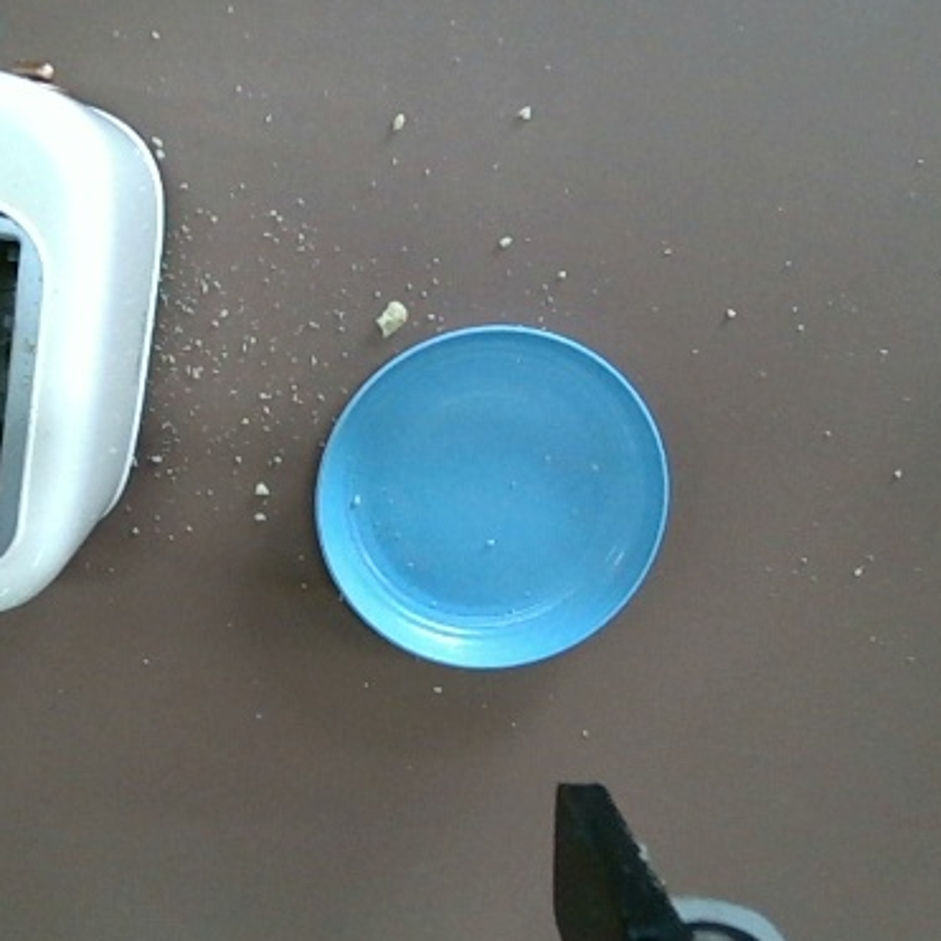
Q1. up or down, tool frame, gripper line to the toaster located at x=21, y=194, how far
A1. The gripper's vertical error to the toaster, expressed in its own frame, is 134 mm up.

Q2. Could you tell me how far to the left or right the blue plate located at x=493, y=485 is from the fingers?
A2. The left/right displacement of the blue plate relative to the tool tip is 103 mm right.

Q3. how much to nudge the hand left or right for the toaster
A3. The TCP must translate sideways to align with the toaster, by 106 mm left.

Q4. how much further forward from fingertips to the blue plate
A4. The along-axis distance from the fingertips to the blue plate works out to 402 mm.

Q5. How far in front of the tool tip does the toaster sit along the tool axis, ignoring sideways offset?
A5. Looking down the gripper's axis, the fingertips are behind the toaster by 216 mm.

